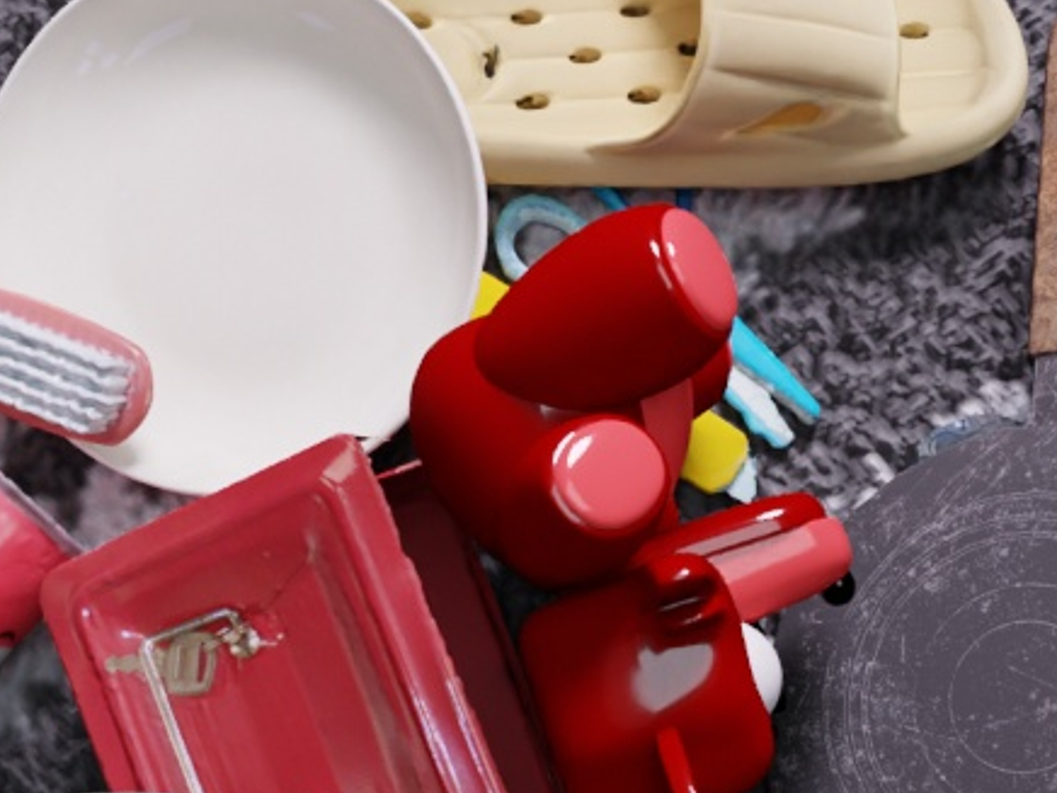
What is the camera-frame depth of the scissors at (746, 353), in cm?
79.2
